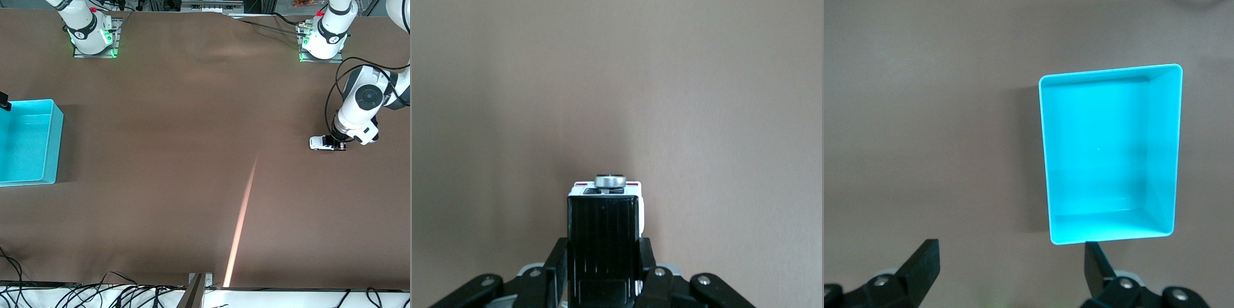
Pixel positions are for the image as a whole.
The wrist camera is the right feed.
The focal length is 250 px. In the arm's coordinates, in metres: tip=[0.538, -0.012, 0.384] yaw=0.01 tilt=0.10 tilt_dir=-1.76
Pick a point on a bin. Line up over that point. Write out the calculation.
Bin: at (1100, 148)
Going straight down, the gripper lands at: (1027, 144)
Gap right in the picture: about 0.161 m
Gap up in the picture: about -0.012 m
Picture right, in the arm's axes = (cos(yaw), sin(yaw)) = (cos(0.01), sin(0.01)) = (1.000, 0.010)
Picture up, in the arm's axes = (-sin(yaw), cos(yaw)) = (-0.010, 1.000)
Move = gap right * picture right + gap up * picture up = 0.161 * (1.000, 0.010) + (-0.012) * (-0.010, 1.000) = (0.161, -0.010) m
Goal = tip + move = (0.538, -0.012) + (0.161, -0.010) = (0.699, -0.022) m
Distance to move = sqrt(0.161^2 + (-0.010)^2) = 0.161 m
Lined up before the move (within 0.02 m)? 0.161 >= 0.02, so no
